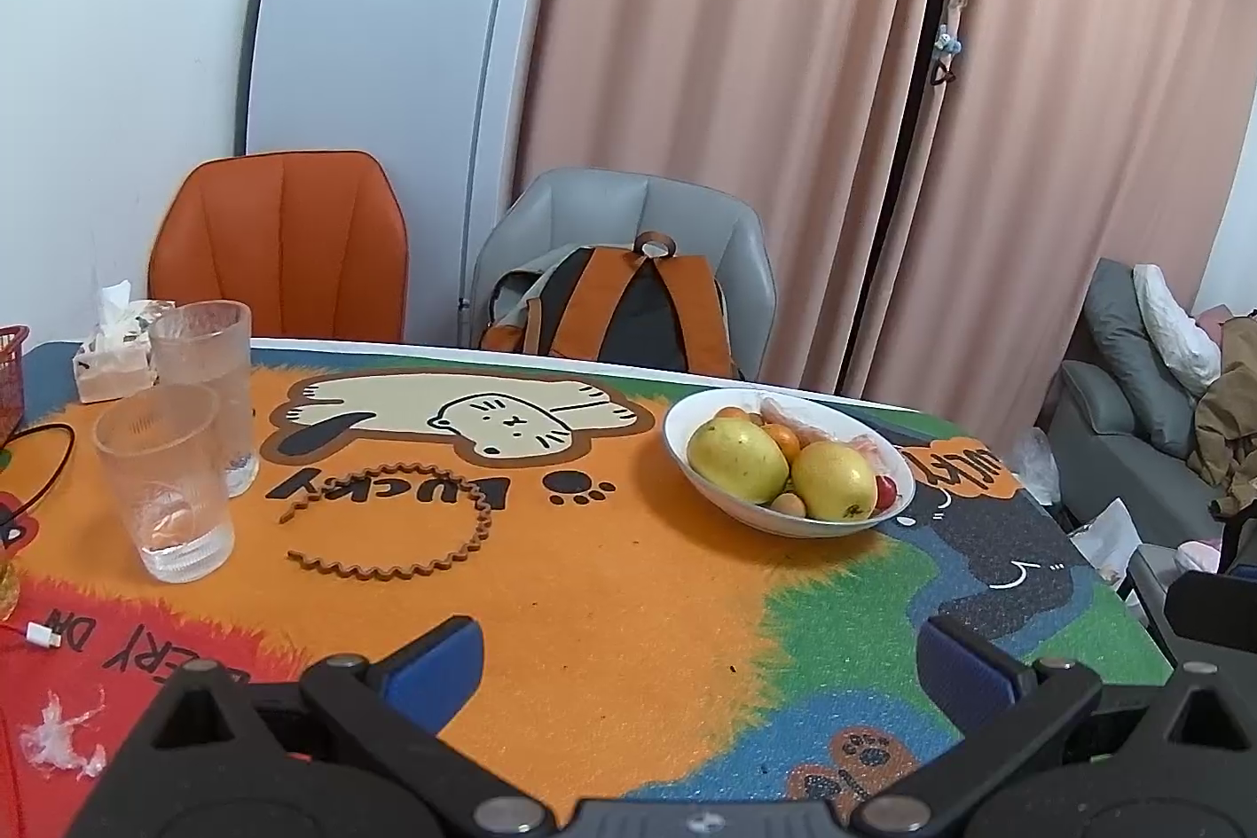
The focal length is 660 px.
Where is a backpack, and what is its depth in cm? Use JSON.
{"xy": [628, 307], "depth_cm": 92.8}
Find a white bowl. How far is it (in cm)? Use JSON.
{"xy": [776, 523], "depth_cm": 45.3}
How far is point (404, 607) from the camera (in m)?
0.347
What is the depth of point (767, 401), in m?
0.583
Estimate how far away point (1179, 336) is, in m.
1.769
